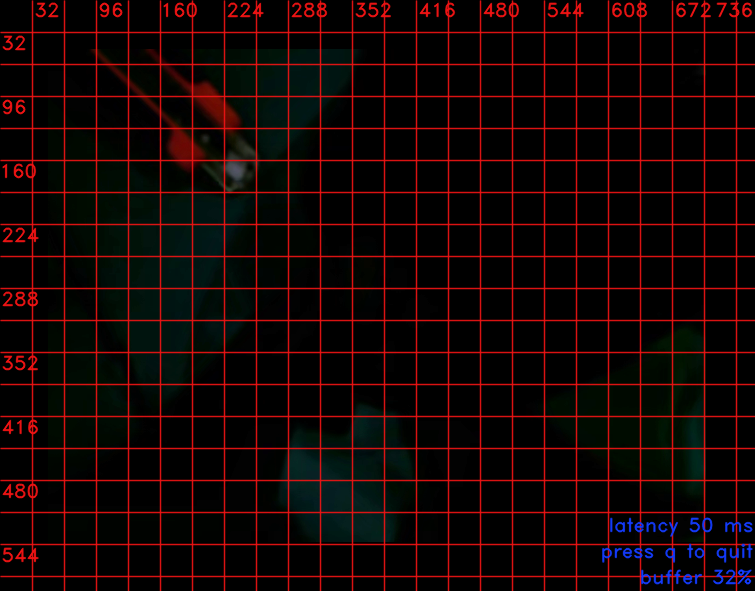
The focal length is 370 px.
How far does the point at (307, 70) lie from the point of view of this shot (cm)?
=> 15.3 cm from the camera.
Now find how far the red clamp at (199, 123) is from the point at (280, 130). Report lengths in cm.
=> Just about 3.1 cm.
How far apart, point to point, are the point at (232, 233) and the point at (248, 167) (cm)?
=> They're about 2.5 cm apart.
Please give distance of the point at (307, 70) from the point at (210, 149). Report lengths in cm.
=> Around 5.6 cm.
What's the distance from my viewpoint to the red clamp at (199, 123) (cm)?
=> It's about 13.0 cm away.
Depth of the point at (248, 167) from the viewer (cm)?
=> The point at (248, 167) sits about 13.7 cm away.
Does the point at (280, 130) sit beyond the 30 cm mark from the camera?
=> No.
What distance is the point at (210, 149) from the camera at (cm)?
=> The point at (210, 149) sits about 13.1 cm away.
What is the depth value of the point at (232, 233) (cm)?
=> I'd estimate 13.8 cm.
